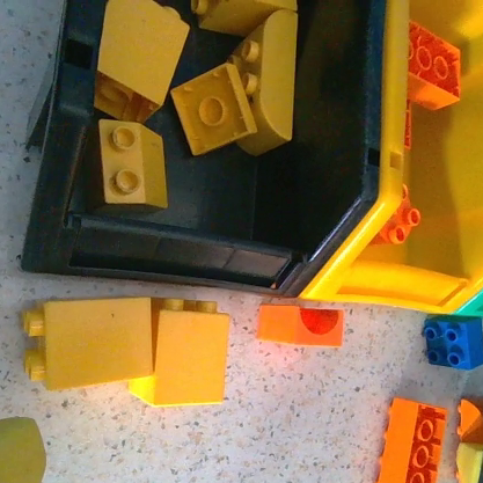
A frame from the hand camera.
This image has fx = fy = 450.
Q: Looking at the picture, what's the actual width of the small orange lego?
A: about 1.8 centimeters
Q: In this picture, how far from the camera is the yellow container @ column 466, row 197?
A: about 26.9 centimeters
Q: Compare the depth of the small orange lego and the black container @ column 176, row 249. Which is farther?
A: the small orange lego
